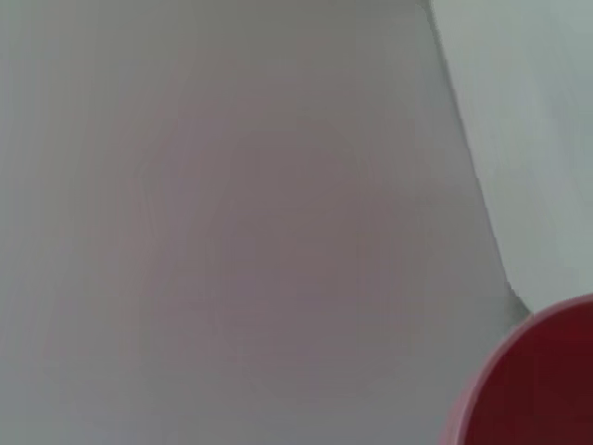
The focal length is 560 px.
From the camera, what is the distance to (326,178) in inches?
22.06

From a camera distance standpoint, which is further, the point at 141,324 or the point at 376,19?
the point at 376,19

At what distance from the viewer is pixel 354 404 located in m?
0.456

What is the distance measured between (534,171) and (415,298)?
146 millimetres

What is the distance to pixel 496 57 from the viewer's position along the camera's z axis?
524 millimetres

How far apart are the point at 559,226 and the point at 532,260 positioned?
0.044 m

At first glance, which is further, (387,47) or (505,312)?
(387,47)

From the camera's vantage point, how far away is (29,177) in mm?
525

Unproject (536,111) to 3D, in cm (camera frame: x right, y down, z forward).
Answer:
(20.2, -9.3, 46.7)

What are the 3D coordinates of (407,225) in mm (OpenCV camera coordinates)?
(113, 1, 545)

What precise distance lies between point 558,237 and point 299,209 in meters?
0.224

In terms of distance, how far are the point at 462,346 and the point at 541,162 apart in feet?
0.547

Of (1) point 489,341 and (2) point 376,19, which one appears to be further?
(2) point 376,19

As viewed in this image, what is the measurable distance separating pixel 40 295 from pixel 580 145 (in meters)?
0.448

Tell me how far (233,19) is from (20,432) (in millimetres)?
448

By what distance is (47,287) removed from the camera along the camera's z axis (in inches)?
19.24

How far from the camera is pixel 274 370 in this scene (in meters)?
0.468

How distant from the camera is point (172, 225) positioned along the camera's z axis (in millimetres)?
521

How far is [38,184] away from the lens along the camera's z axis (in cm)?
52.3

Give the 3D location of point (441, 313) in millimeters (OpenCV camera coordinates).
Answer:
(134, 79, 501)

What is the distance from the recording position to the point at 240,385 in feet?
1.514
